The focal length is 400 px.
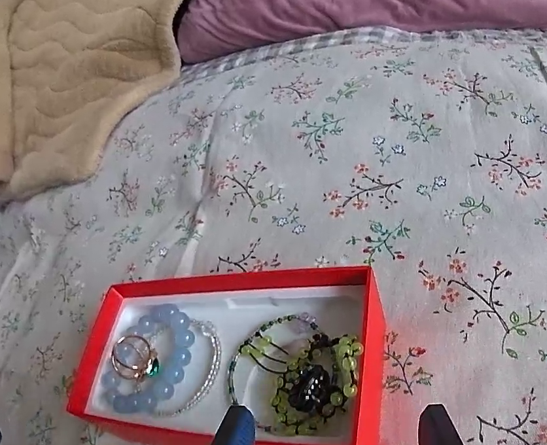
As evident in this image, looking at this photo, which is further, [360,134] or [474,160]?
[360,134]

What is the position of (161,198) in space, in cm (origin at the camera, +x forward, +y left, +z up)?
(41.0, 11.7, 2.8)

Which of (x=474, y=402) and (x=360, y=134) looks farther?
(x=360, y=134)

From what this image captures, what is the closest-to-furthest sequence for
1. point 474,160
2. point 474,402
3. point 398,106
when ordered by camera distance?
point 474,402, point 474,160, point 398,106

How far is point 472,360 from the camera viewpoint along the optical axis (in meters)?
0.19

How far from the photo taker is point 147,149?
0.45 metres

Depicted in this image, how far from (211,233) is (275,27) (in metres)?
0.37

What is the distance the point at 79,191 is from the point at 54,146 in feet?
0.51

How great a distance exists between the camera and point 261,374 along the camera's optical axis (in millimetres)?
202

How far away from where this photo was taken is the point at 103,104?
590 mm

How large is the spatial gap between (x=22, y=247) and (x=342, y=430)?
1.960ft

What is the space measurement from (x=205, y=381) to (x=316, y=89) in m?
0.29

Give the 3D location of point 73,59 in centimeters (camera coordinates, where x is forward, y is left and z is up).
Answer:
(60.4, 35.3, 30.1)

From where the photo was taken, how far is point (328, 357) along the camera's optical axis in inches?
7.35

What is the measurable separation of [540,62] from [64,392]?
1.719ft

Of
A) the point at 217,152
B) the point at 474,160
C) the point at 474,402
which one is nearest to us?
the point at 474,402

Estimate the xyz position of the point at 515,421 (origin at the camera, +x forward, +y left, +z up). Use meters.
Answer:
(0.157, -0.121, -0.096)

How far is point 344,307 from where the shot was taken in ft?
0.67

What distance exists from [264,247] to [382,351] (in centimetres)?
13.0

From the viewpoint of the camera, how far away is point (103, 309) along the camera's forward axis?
255 mm

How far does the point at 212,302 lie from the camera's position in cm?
23.9

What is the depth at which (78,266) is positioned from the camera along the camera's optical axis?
39.0cm
